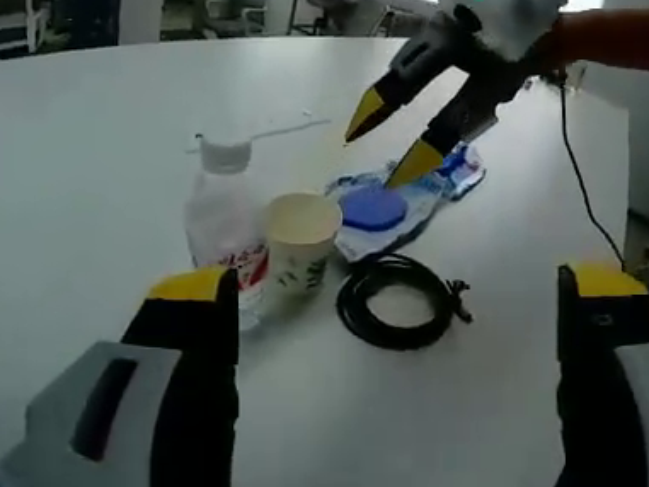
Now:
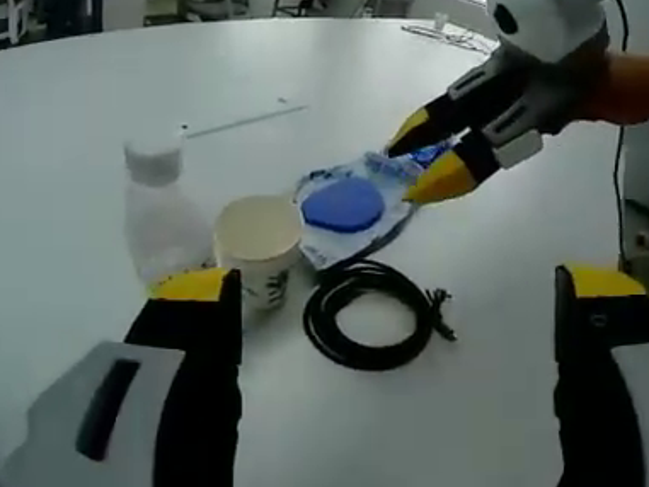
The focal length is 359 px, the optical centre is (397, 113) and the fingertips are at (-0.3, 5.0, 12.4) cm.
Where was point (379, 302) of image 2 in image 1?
[403, 291]
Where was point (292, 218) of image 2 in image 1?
[332, 211]
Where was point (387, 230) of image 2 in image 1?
[411, 228]
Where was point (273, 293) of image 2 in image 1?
[311, 279]
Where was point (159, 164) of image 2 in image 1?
[234, 154]
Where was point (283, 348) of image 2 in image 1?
[318, 329]
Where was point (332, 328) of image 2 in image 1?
[363, 311]
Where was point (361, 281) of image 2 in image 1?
[388, 273]
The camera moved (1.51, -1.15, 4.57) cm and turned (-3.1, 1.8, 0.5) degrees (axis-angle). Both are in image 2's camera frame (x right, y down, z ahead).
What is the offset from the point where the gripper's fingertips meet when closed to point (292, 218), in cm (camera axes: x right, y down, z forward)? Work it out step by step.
In image 1: (332, 211)
Lens distortion: too large to triangulate
Depth by eye ≈ 26.7 cm
Right of the camera ≈ -8.4 cm
Down from the camera ≈ 8.3 cm
From the fingertips = (right, down, depth) - fingertips = (-8.4, 8.3, 26.7) - (-0.3, 5.0, 12.4) = (-8.1, 3.3, 14.3) cm
Between the fingers? no
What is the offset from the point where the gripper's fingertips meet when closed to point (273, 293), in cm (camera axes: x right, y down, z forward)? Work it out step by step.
In image 1: (311, 279)
Lens distortion: too large to triangulate
Depth by eye ≈ 24.8 cm
Right of the camera ≈ -9.9 cm
Down from the camera ≈ 14.4 cm
From the fingertips = (right, down, depth) - fingertips = (-9.9, 14.4, 24.8) - (-0.3, 5.0, 12.4) = (-9.6, 9.4, 12.4) cm
Between the fingers? no
